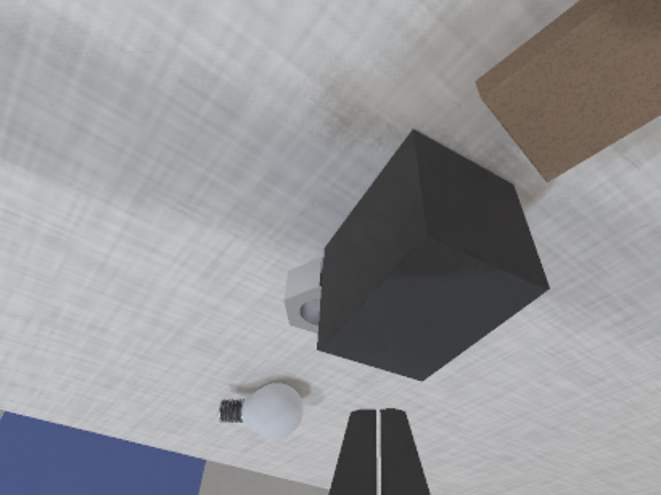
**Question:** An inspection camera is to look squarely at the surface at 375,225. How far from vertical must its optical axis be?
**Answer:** 90°.

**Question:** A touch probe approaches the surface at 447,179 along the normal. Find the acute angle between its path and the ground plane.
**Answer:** 0°.

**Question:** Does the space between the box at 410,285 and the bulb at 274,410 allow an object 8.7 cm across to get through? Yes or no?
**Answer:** Yes.

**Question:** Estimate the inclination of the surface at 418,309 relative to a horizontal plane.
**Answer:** 0°.

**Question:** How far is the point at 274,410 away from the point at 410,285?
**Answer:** 19.5 cm.

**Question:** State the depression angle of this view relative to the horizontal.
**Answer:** 45°.

